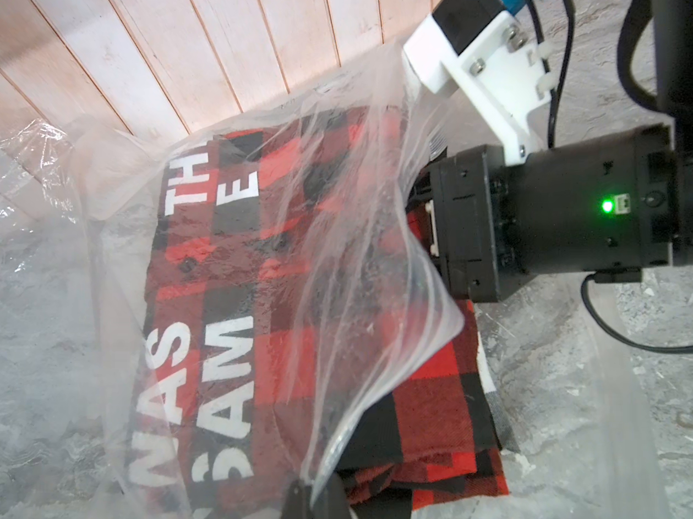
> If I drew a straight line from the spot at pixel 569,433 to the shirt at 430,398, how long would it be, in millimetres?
125
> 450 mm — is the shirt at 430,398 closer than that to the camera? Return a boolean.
True
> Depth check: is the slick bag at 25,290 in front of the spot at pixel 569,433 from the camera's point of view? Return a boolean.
False
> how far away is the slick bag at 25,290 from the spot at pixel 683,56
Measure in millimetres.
568
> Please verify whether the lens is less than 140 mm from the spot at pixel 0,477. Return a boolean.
False
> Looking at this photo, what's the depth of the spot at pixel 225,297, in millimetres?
261
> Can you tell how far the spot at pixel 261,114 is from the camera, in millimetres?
488
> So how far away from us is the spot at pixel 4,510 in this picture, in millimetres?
288
